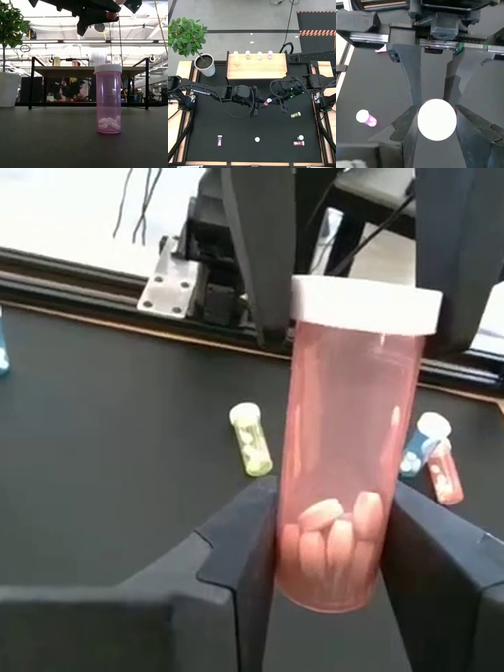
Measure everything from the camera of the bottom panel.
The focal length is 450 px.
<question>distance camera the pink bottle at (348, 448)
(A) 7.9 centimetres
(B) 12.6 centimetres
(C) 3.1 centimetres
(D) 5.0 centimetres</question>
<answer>(A) 7.9 centimetres</answer>
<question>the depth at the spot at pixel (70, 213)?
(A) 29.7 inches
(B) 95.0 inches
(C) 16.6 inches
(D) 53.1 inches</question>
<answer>(B) 95.0 inches</answer>
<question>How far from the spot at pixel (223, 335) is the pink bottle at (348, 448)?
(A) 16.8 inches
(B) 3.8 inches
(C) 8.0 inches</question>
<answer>(A) 16.8 inches</answer>
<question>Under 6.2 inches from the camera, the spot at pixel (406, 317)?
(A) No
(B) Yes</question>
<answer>(B) Yes</answer>
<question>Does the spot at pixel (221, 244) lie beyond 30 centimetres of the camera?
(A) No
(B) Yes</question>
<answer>(B) Yes</answer>
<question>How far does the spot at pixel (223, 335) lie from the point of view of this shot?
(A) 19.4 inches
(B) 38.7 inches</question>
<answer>(A) 19.4 inches</answer>
